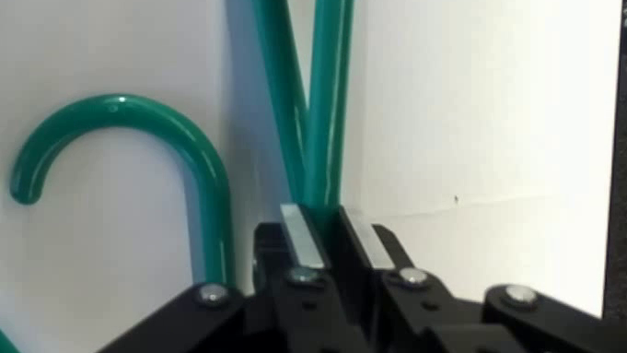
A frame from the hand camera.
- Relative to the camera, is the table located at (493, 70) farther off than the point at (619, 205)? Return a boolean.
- false
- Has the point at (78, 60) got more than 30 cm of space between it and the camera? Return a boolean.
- false
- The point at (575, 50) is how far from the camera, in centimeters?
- Roughly 19.1 cm.
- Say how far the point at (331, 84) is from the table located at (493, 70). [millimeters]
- Roughly 51 mm in a straight line.
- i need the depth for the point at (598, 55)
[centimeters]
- The depth is 19.3 cm.
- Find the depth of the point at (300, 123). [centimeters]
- Maybe 17.2 cm.
